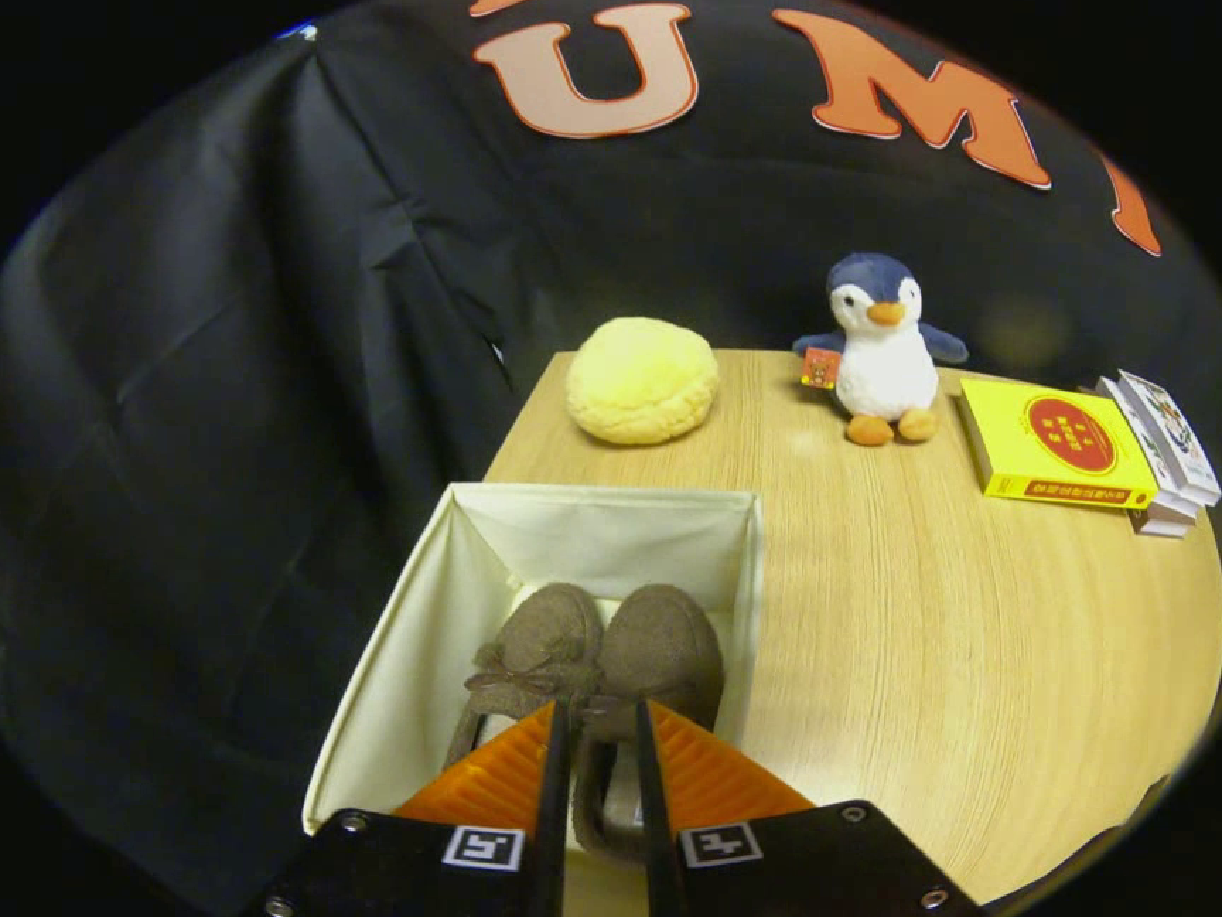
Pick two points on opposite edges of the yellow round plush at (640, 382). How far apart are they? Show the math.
Real span ≈ 15.8 cm
Edge pixels: (565, 382), (719, 382)
Apparent span = 719 - 565 = 154 px
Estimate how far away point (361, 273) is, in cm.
58.1
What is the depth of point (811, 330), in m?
0.60
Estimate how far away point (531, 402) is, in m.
0.60
